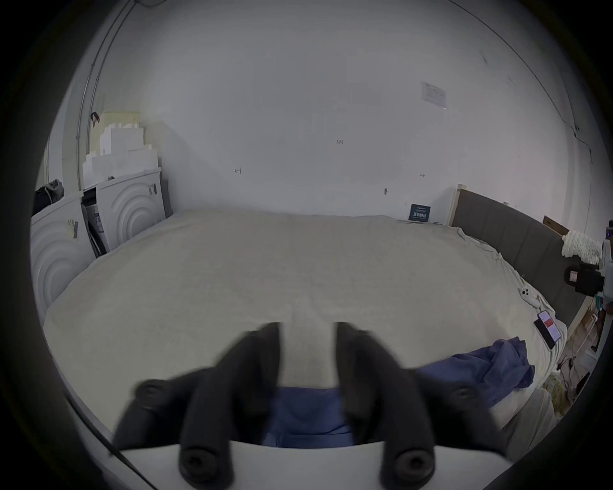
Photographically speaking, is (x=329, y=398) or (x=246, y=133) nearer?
(x=329, y=398)

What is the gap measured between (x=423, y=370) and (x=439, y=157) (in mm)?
1342

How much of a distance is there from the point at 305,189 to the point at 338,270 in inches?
28.50

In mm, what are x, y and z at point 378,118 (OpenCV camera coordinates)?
(445, -798, 893)

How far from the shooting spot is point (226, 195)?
1.138 m

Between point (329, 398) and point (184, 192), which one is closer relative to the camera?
point (329, 398)

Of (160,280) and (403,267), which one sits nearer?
(160,280)

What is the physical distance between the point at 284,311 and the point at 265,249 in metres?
0.299

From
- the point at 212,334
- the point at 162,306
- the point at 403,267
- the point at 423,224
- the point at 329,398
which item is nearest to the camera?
the point at 329,398

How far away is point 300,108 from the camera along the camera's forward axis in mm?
890

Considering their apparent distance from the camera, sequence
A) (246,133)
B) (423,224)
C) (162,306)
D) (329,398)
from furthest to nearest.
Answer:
(423,224) > (246,133) > (162,306) > (329,398)

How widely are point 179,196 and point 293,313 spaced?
1.317 m

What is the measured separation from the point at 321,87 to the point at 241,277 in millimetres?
1138

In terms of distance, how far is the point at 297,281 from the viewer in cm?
49.1

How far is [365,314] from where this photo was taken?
393 millimetres

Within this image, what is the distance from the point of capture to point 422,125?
2.886 ft

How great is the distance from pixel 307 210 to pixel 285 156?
0.376 meters

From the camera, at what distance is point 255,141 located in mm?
982

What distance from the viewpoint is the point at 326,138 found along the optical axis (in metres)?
0.973

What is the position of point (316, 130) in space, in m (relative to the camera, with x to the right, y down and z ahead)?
(0.056, -0.694, 0.954)

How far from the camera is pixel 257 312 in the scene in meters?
0.383

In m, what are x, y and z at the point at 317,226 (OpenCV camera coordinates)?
(0.052, -0.098, 0.899)

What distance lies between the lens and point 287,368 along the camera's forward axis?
27.1cm
